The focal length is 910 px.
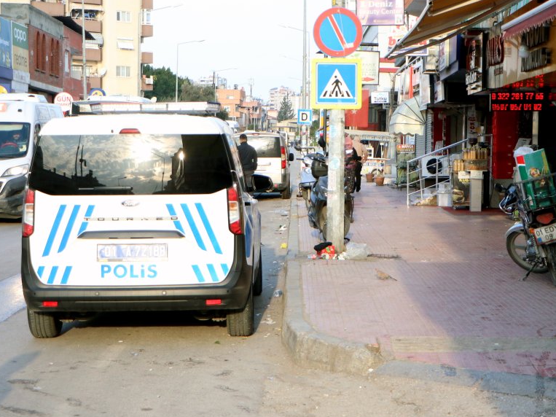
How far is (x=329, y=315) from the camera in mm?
7908

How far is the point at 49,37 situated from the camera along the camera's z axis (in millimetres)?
58725

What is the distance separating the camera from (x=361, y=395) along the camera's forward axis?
6.08 m

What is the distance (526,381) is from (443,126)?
27.3 m

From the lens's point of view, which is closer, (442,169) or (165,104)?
(165,104)

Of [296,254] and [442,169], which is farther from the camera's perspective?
[442,169]

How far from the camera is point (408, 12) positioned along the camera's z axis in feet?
68.4

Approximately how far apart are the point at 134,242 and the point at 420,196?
17307 millimetres

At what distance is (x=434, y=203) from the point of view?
22.7 meters

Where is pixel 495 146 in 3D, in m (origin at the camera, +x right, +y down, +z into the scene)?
(4.95, -1.41, 20.47)

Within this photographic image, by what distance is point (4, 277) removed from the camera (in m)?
11.5

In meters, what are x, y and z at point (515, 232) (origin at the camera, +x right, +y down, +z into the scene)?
(2.86, 0.29, 10.78)

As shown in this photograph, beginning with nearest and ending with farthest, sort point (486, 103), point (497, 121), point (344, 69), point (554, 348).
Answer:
1. point (554, 348)
2. point (344, 69)
3. point (497, 121)
4. point (486, 103)

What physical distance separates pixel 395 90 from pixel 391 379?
1722 inches

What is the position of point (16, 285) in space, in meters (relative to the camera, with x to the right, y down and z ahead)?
(-3.09, 0.91, 10.86)

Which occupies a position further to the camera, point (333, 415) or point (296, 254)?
point (296, 254)

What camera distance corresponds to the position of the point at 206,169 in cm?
750

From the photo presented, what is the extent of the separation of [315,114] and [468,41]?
1201 inches

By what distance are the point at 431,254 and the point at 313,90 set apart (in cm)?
288

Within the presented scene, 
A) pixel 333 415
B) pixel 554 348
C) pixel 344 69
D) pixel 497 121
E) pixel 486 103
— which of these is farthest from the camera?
pixel 486 103

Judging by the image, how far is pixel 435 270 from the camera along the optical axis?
10.9m

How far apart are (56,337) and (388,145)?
138ft

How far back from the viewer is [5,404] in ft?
19.4
